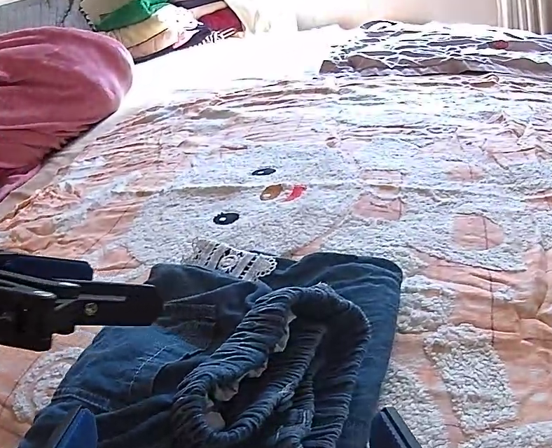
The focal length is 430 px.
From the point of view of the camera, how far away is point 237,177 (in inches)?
20.79

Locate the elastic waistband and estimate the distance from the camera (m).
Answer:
(272, 374), 0.190 m

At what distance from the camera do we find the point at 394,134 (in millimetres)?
567

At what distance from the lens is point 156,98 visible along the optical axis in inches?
43.18

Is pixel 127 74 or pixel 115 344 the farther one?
pixel 127 74

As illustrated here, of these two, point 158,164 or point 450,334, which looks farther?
point 158,164

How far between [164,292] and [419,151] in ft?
1.198

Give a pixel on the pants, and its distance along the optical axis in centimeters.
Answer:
(237,346), 19.5 centimeters

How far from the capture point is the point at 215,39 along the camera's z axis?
7.275ft

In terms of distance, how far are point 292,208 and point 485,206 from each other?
7.47 inches

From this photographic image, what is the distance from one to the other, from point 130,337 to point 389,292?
0.164 meters

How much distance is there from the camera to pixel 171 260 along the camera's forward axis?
389 millimetres

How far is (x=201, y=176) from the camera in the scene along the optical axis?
1.808 feet

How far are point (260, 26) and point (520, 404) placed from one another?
2.738m

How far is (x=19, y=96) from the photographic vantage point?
80.1 cm

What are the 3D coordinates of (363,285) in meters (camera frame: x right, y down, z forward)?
(0.056, 0.038, 0.270)

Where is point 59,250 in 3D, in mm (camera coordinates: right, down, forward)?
(-249, 24, 454)

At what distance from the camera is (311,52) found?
1.279 meters

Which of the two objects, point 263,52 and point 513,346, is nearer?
point 513,346

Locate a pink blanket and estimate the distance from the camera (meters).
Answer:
(38, 93), 0.837 meters
